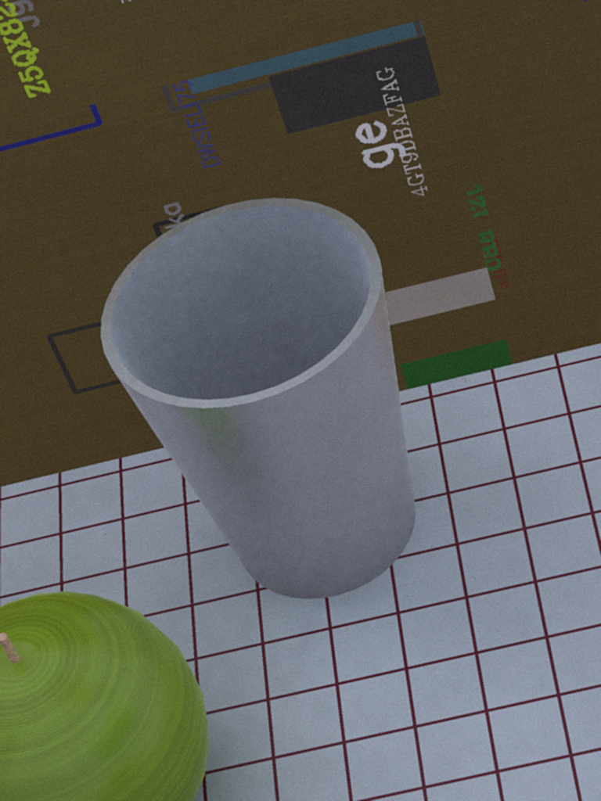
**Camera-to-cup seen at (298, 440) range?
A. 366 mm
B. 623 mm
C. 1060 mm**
B

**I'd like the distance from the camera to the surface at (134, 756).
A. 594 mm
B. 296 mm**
A

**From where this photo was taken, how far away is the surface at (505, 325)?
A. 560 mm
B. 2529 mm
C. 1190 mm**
C

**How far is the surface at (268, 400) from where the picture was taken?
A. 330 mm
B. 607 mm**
B

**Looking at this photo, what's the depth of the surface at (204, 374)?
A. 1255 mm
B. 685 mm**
B

